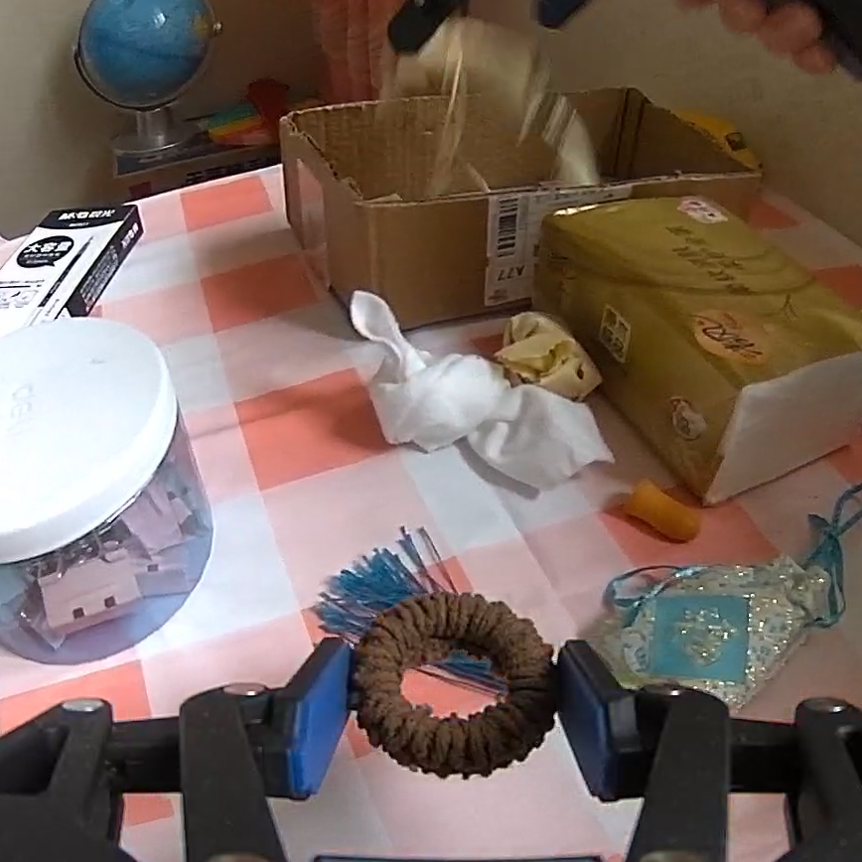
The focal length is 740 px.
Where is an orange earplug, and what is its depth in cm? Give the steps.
Position in the image: (649, 505)
Opposite edges: (630, 492), (697, 534)
Span in the image = √((697 − 630)² + (534 − 492)²) = 79 px
Physical span ≈ 2.9 cm
Depth = focal length × physical span ÷ span in the image = 740 × 2.9 ÷ 79 = 27.2 cm
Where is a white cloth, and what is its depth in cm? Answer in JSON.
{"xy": [539, 438], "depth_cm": 26.5}
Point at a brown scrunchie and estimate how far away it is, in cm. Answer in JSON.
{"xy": [423, 631], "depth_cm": 15.5}
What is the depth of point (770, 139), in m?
0.49
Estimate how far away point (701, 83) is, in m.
0.53
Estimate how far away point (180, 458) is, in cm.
22.2
